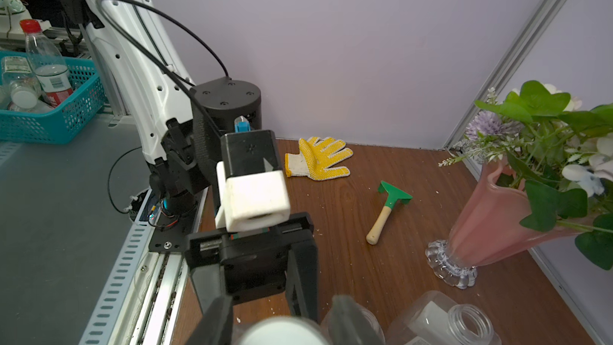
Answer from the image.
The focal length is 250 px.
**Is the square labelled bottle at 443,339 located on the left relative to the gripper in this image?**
no

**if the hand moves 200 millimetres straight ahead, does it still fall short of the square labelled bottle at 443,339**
no

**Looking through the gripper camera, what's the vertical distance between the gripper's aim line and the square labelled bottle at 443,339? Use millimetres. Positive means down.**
208

